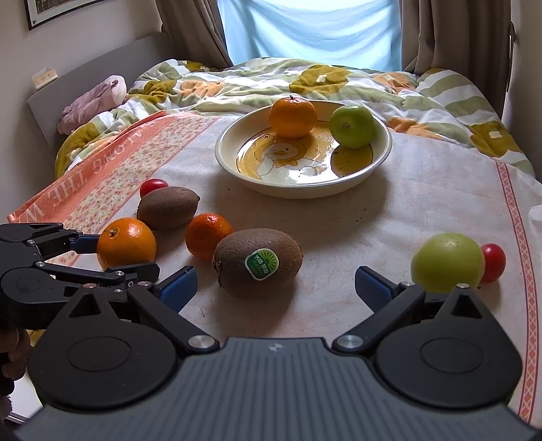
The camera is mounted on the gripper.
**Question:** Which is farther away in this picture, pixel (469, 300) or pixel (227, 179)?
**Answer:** Pixel (227, 179).

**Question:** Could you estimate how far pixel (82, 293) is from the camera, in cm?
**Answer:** 6.9 cm.

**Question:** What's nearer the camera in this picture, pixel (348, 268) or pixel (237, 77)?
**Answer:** Pixel (348, 268).

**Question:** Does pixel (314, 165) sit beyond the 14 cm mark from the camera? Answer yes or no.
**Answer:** Yes.

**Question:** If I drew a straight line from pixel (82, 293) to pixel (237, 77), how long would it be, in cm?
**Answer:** 131.0 cm.

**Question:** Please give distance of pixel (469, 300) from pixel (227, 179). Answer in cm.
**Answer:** 26.3 cm.

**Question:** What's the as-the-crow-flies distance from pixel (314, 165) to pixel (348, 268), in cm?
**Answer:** 12.9 cm.

